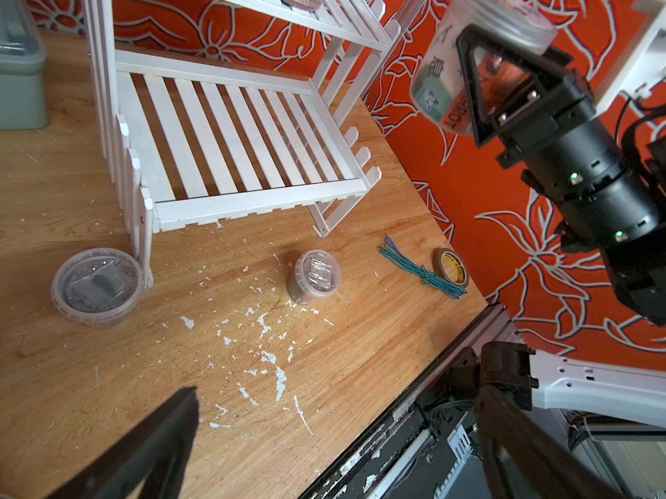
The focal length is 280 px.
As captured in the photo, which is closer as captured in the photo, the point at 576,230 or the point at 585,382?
the point at 576,230

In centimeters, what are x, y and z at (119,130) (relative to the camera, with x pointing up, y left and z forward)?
(10.1, 19.3, 25.0)

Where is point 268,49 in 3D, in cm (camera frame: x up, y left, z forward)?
(44.4, 15.3, 64.9)

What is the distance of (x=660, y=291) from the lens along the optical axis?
9.07 inches

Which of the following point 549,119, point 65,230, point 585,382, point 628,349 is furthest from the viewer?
point 628,349

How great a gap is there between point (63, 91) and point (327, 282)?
0.453 metres

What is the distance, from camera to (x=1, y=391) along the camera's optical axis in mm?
254

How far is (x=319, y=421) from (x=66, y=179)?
1.429ft

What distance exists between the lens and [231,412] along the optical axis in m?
0.334

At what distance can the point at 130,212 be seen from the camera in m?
0.299

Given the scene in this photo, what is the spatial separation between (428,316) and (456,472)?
23.6 cm

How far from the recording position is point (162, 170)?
0.920 ft

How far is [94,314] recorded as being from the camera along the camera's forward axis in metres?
0.256

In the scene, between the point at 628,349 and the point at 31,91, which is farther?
the point at 628,349

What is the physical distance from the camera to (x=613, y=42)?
48.1 centimetres

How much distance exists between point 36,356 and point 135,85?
0.290 meters

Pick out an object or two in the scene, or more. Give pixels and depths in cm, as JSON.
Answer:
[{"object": "tape roll", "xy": [450, 268], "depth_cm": 67.3}]

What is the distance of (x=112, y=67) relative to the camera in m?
0.224
